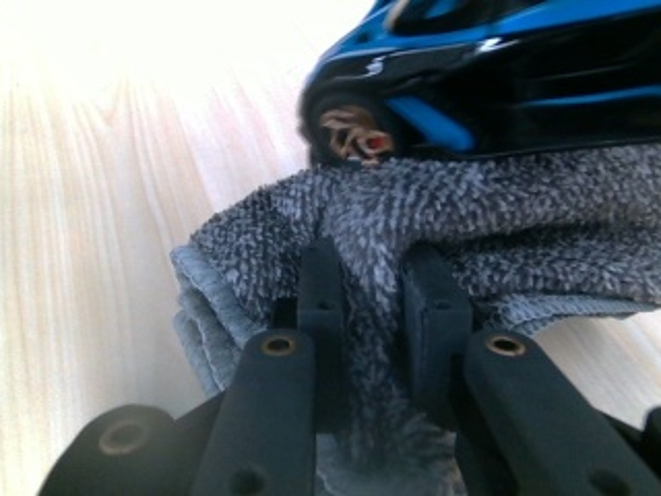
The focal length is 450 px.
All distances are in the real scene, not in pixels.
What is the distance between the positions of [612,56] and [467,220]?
3.4 cm

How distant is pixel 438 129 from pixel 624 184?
0.038 metres

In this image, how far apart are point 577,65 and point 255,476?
0.073m

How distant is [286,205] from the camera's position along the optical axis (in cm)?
10.3

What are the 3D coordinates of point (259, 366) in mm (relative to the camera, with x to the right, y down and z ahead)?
(-10, 17, 66)

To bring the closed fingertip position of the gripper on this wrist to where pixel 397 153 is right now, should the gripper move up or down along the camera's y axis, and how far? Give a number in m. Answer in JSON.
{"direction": "up", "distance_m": 0.026}

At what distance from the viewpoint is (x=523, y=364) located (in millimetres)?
65

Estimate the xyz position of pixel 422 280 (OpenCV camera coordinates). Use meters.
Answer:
(0.016, 0.006, 0.081)

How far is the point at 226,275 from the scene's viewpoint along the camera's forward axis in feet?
0.325

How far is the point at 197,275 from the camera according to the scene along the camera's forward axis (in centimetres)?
10.1

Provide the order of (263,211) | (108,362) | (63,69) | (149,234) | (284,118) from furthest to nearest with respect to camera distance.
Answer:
(63,69)
(284,118)
(149,234)
(108,362)
(263,211)

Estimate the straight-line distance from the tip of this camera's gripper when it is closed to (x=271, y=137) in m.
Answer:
0.137

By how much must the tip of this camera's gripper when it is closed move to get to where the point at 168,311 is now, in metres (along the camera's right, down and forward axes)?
(-0.076, 0.020, 0.074)

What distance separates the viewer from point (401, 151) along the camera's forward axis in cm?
9.4

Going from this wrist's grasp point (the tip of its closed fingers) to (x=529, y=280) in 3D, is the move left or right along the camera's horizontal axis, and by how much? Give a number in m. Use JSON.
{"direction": "right", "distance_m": 0.032}

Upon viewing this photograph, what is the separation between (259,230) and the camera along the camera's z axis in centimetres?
10.2

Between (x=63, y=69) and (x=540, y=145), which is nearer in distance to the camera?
(x=540, y=145)

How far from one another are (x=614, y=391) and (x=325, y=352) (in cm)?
12.2

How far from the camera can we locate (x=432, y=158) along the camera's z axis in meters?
0.093

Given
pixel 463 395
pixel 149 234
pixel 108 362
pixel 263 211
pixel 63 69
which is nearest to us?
pixel 463 395

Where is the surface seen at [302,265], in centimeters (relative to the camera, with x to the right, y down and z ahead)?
(-0.5, 0.3, 8.9)

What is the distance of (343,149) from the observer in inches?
3.94

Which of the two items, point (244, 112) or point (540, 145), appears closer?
point (540, 145)

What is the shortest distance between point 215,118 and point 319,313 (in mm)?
195

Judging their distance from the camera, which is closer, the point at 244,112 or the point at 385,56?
the point at 385,56

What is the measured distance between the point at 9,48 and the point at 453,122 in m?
0.359

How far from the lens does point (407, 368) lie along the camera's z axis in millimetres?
82
